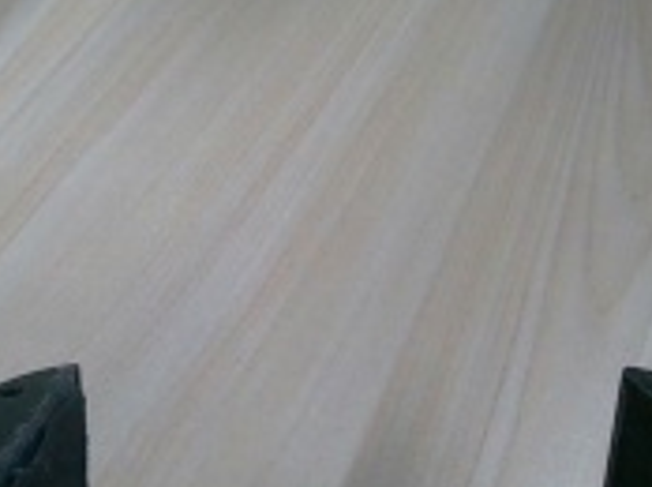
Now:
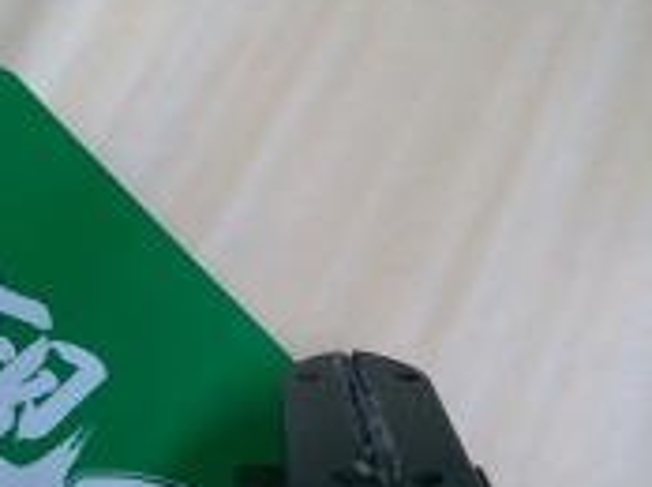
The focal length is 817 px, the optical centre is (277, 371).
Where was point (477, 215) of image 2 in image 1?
[296, 129]
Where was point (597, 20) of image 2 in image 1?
[393, 26]
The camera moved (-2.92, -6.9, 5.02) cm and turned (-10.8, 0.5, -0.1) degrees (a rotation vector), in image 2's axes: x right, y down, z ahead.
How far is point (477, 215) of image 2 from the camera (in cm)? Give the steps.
Same point in image 1: (296, 129)
Lens distortion: small
With the camera's turn undone = (296, 129) rotated by (10.8, -0.5, 0.1) degrees = (291, -51)
Disparity in y = -51 - 215 = -266 px
Pixels from centre = -51 - 371 = -422 px
Depth = (focal length × move down - pixels from centre × move ahead) / disparity = (817 × (-6.9) - (-422) × 5.02) / (-266) = (-5637.3 - (-2118.44)) / (-266) = -3518.86 / (-266) = 13.2 cm
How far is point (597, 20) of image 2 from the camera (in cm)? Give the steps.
Same point in image 1: (393, 26)
Lens distortion: small
With the camera's turn undone = (393, 26) rotated by (10.8, -0.5, 0.1) degrees = (399, -173)
Disparity in x = 399 - 597 = -198 px
Pixels from centre = 399 - 277 = 122 px
Depth = (focal length × move right - pixels from centre × move ahead) / disparity = (817 × (-2.92) - 122 × 5.02) / (-198) = (-2385.64 - 612.44) / (-198) = -2998.08 / (-198) = 15.1 cm
